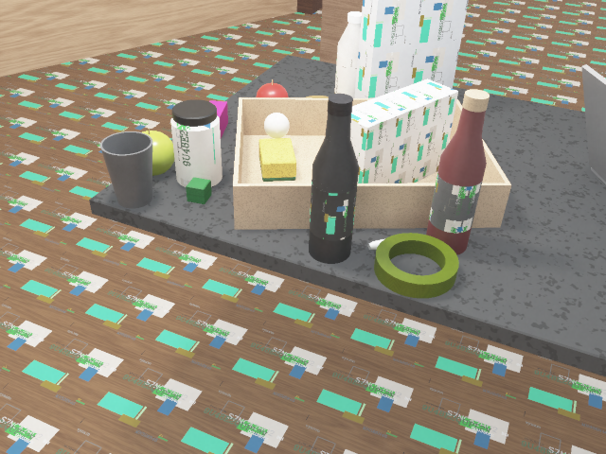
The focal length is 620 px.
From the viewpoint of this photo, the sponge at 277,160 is 998 millimeters away.
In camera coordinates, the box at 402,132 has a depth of 930 millimeters.
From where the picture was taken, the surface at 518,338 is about 757 millimeters away.
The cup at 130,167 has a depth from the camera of 891 millimeters.
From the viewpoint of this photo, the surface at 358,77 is 1144 millimeters away.
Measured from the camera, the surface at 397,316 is 1649 millimeters away.
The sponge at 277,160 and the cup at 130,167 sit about 236 millimeters from each other.
